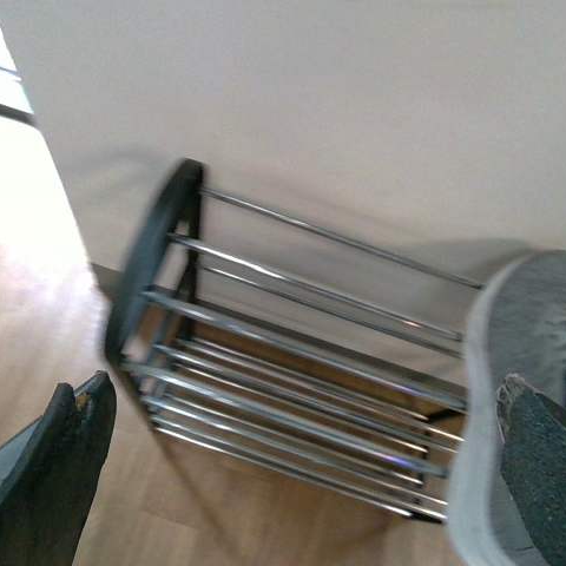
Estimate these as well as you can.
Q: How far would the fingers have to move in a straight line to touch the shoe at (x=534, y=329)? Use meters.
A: I estimate 0.292 m.
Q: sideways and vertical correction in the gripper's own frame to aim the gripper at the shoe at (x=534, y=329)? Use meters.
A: Move the gripper 0.184 m right and 0.119 m down.
